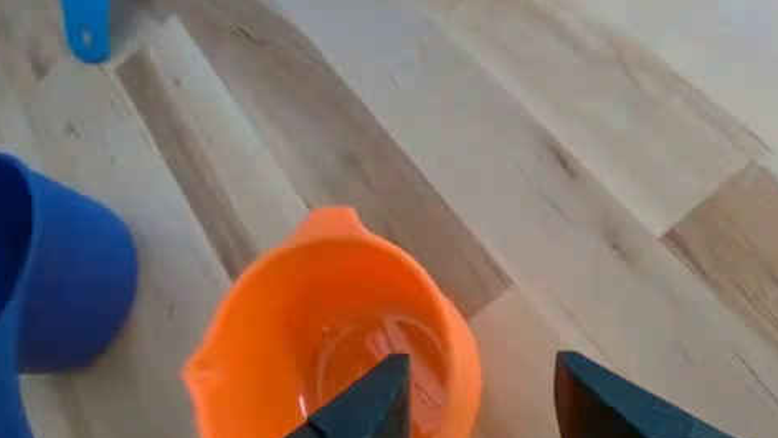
Q1. Is the gripper to the right or left of the blue cup near (48, 281) in the image?
A1. right

Q2. Which way, left or right, should the blue cup near (48, 281) be dragged across the image to reach the orange cup near (334, 304)?
A2. right

